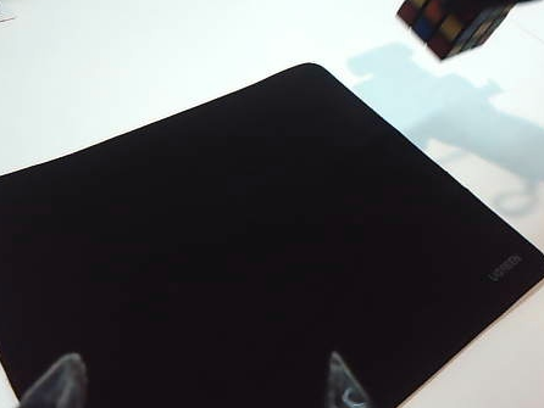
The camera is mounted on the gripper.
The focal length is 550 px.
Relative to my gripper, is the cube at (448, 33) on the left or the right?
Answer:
Right, that's it.
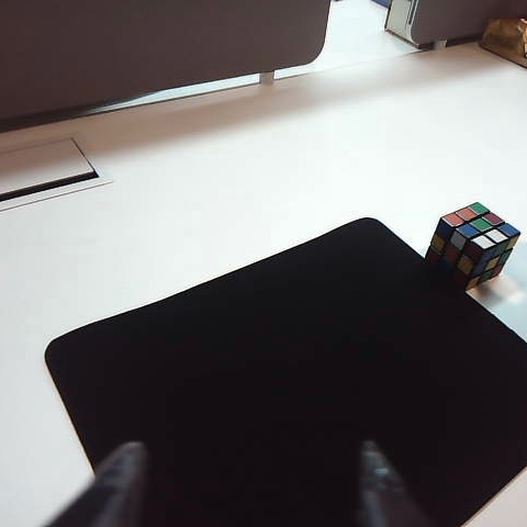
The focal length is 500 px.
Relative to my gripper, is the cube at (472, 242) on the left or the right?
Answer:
Right, that's it.
